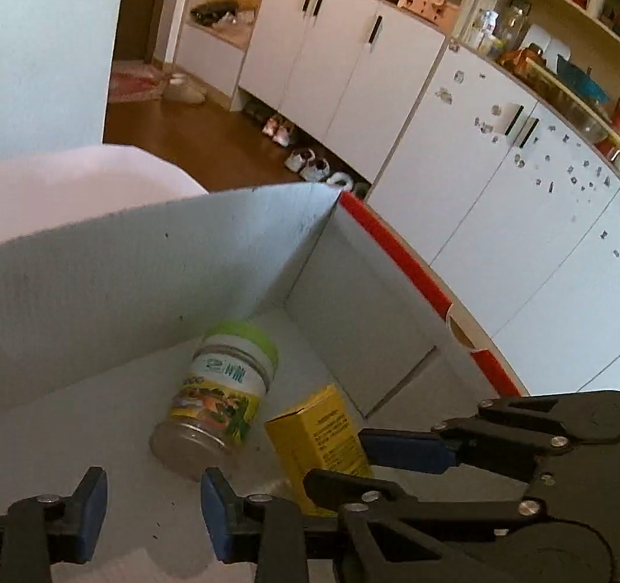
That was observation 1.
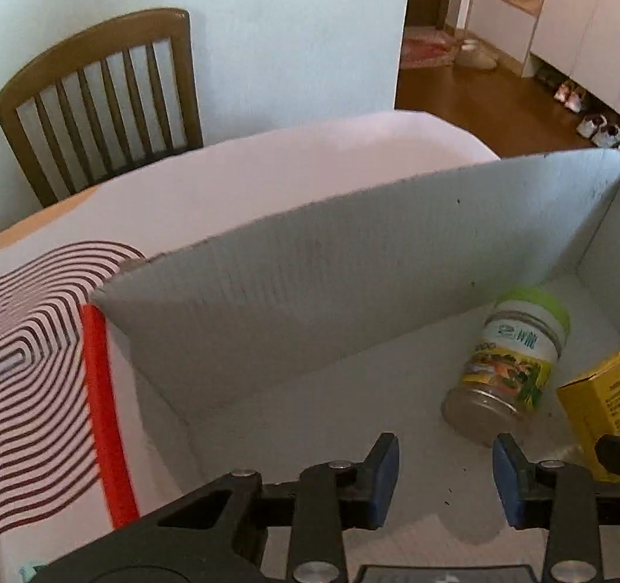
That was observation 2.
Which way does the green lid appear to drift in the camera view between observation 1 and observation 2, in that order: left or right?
Right.
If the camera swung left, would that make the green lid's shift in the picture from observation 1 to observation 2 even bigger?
Yes.
